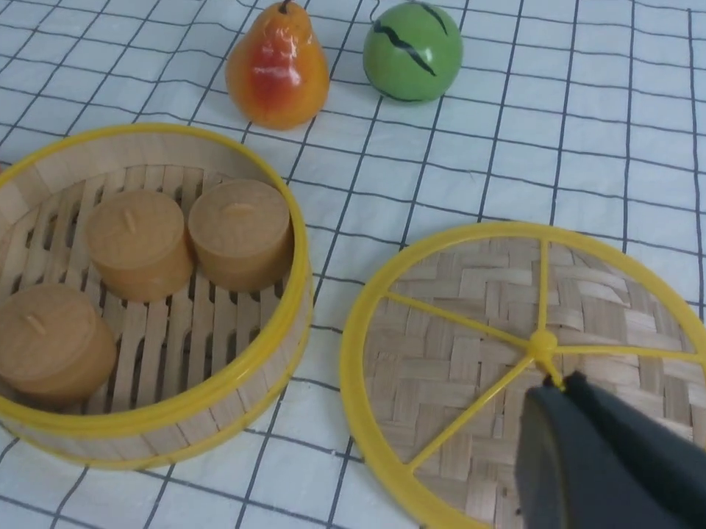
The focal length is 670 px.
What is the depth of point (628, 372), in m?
0.373
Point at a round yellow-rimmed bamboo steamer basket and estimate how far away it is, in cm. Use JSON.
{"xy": [112, 425], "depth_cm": 34.5}
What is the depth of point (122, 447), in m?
0.365
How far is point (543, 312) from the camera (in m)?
0.390
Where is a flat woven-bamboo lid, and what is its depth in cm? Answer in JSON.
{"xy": [465, 294], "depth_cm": 41.4}
